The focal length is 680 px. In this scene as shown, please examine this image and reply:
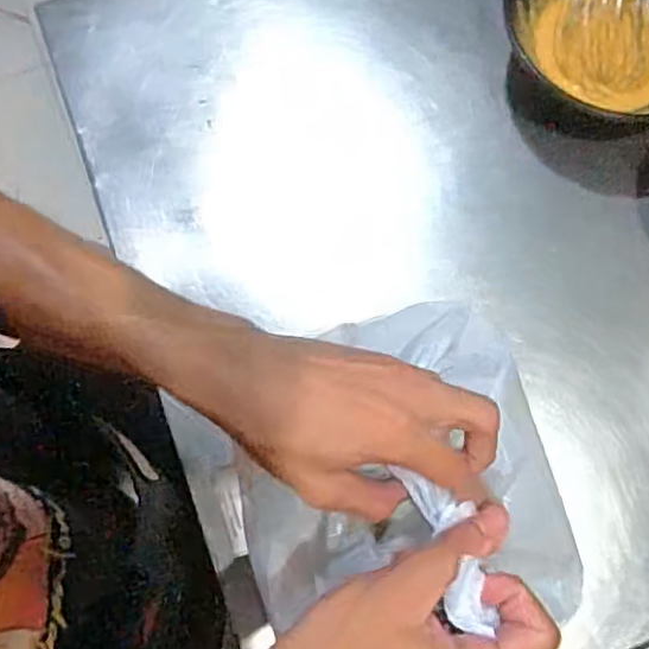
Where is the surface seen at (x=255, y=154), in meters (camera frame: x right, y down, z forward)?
(-0.060, -0.150, 0.603)

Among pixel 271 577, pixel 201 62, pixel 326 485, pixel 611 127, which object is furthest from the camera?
pixel 201 62

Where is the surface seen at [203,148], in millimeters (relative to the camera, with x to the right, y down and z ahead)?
(-107, -156, 609)

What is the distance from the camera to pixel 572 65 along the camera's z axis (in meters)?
0.568

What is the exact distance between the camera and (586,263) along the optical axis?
0.584 metres

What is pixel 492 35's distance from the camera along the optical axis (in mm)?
608

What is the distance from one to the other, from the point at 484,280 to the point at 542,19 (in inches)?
9.29

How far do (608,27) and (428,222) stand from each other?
0.232 metres

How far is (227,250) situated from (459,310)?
22.4 cm

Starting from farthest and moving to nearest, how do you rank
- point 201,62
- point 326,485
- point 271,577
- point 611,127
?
1. point 201,62
2. point 611,127
3. point 271,577
4. point 326,485

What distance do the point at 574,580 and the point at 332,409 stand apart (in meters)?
0.226

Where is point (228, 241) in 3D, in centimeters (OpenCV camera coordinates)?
(-8.2, -7.2, 59.2)

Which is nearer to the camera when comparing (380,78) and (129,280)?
(129,280)

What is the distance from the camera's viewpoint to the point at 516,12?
571mm

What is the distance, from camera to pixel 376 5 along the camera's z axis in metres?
0.627

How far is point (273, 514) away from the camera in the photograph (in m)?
0.421

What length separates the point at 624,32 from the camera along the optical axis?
0.563 metres

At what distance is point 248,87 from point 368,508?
1.394 ft

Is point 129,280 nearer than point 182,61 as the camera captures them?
Yes

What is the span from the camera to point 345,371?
0.327m

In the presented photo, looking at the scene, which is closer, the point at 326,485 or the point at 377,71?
the point at 326,485

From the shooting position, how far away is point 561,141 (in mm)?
585

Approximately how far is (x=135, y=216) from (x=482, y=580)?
0.432 m
